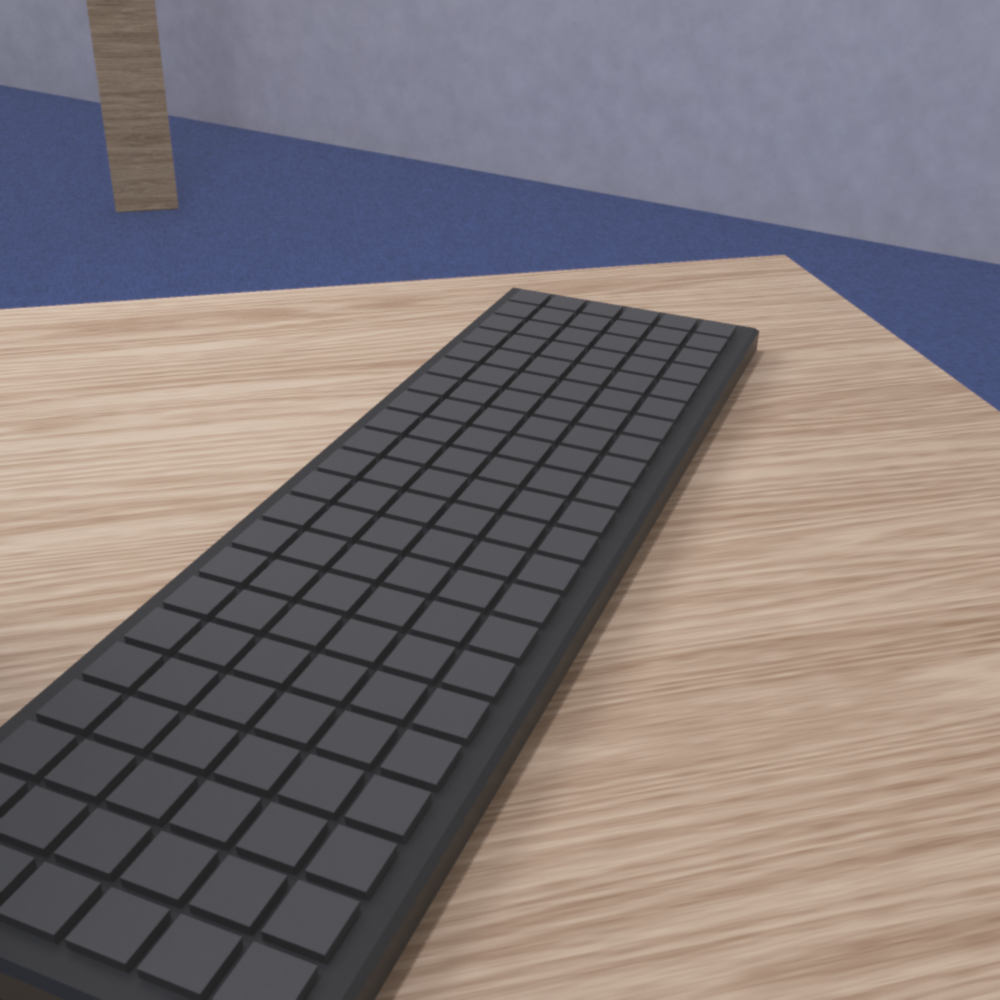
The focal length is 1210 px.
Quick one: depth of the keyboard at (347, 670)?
34.8 centimeters
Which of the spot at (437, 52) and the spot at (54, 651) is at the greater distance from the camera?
the spot at (437, 52)
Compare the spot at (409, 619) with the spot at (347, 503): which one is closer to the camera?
the spot at (409, 619)
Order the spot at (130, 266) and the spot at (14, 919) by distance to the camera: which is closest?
the spot at (14, 919)
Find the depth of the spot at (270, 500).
43.5 centimeters
